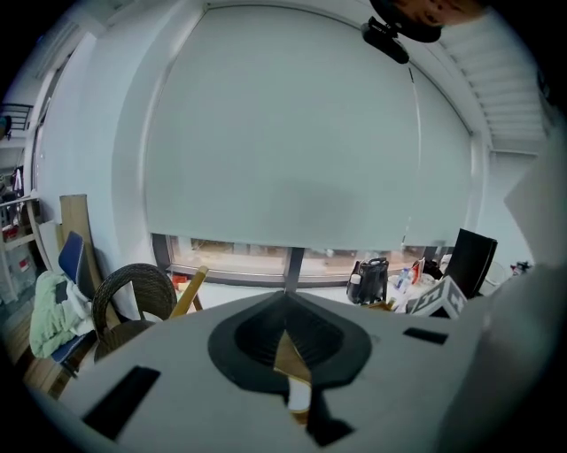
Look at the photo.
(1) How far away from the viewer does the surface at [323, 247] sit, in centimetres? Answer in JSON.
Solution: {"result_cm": 73.8}
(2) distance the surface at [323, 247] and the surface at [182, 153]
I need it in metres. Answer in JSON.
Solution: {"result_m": 0.896}
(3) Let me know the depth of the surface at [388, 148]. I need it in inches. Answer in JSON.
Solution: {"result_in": 24.8}
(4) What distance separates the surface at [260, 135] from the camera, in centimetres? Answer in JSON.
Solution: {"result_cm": 54.6}
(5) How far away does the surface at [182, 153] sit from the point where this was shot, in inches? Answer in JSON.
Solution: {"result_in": 20.3}
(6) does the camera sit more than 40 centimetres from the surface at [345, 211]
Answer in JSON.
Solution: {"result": true}
